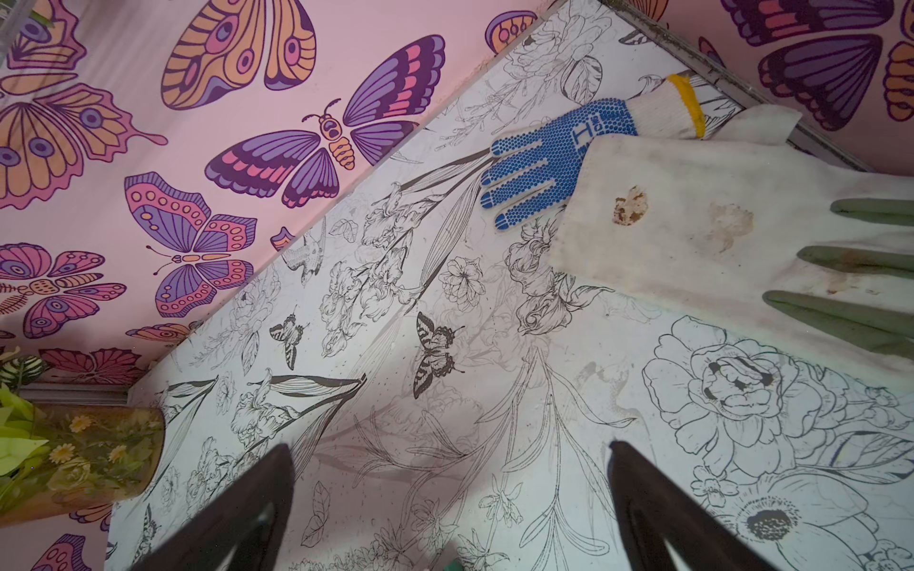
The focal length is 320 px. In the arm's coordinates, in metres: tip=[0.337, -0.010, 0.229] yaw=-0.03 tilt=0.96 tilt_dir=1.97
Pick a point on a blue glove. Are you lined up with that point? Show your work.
Blue glove: at (531, 179)
Going straight down, the gripper lands at: (583, 434)
Gap right in the picture ≈ -0.019 m
Gap up in the picture ≈ 0.237 m
Picture right, in the arm's axes = (cos(yaw), sin(yaw)) = (cos(-0.03), sin(-0.03)) = (1.000, -0.030)
Picture up, in the arm's axes = (-sin(yaw), cos(yaw)) = (0.030, 1.000)
Move = gap right × picture right + gap up × picture up = -0.019 × (1.000, -0.030) + 0.237 × (0.030, 1.000) = (-0.012, 0.238) m
Target = tip + move = (0.337, -0.010) + (-0.012, 0.238) = (0.325, 0.228) m
Distance to move = √((-0.012)² + 0.238²) = 0.238 m
Lined up (within 0.02 m)? 0.238 ≥ 0.02, so no
